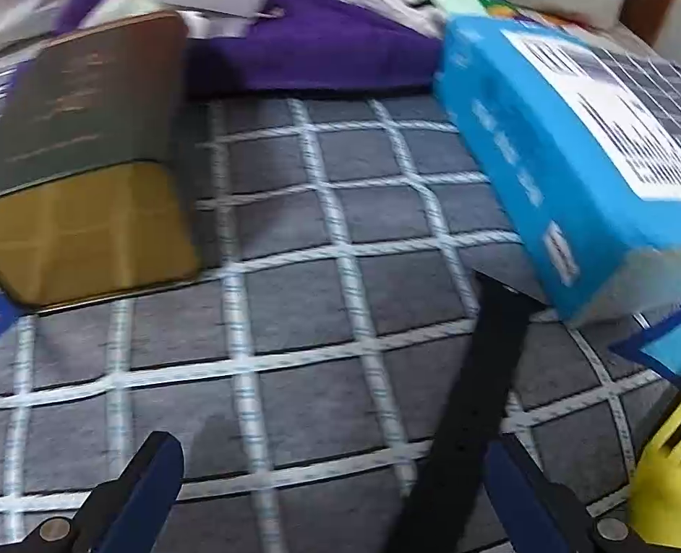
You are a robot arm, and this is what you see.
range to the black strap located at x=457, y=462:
12.8 centimetres
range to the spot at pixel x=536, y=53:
17.8 centimetres
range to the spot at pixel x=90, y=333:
14.2 centimetres
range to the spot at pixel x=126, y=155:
10.8 centimetres
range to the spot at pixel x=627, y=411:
14.0 centimetres
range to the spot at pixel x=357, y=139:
21.2 centimetres
